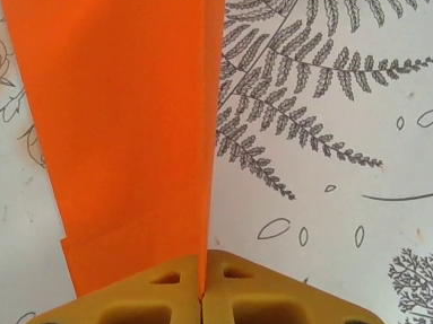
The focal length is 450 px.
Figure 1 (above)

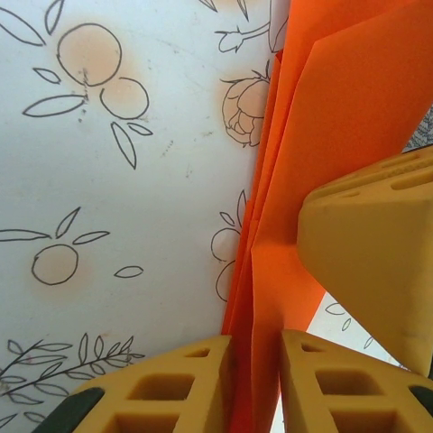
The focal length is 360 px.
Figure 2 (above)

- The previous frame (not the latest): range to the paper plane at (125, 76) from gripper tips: 0.06 m.
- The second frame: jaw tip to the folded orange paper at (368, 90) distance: 0.08 m.
